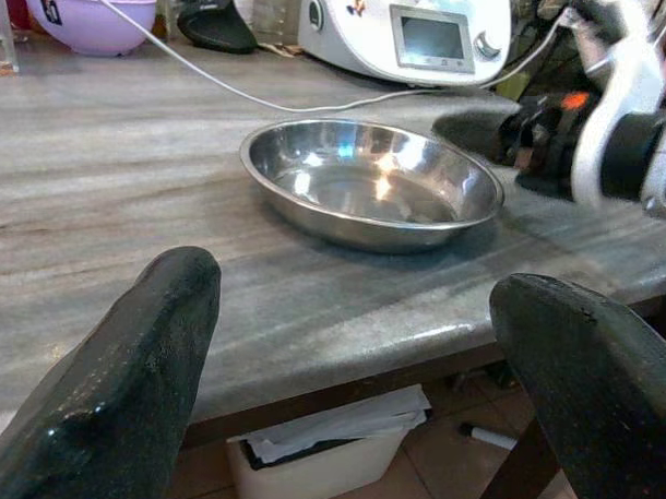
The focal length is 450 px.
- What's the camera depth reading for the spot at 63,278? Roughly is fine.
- 190 mm
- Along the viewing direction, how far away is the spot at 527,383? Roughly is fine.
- 90 mm
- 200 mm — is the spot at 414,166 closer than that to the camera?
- No
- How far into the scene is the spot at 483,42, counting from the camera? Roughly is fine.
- 601 mm
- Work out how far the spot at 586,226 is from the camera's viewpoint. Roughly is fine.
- 313 mm
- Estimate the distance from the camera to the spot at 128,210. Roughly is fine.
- 243 mm
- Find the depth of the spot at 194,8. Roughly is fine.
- 610 mm
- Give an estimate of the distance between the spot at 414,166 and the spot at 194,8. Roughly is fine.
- 469 mm
